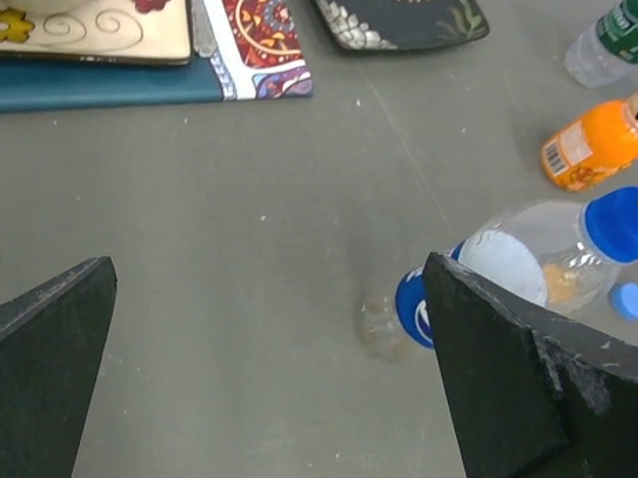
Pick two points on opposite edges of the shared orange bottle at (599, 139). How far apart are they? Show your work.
Physical size ≈ 6.2 cm
Opposite edges: (584, 113), (618, 171)
Size in the image = √((618 - 584)² + (171 - 113)²) = 67 px
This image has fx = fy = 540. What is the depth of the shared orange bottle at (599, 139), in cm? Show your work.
Distance = focal length · physical size / size in the image = 540 · 6.2 / 67 = 50.0 cm
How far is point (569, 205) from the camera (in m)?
0.26
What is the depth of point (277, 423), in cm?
37.9
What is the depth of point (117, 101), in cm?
44.2
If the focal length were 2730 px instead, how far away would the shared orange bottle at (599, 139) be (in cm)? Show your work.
Distance = focal length · physical size / size in the image = 2730 · 6.2 / 67 = 252.6 cm
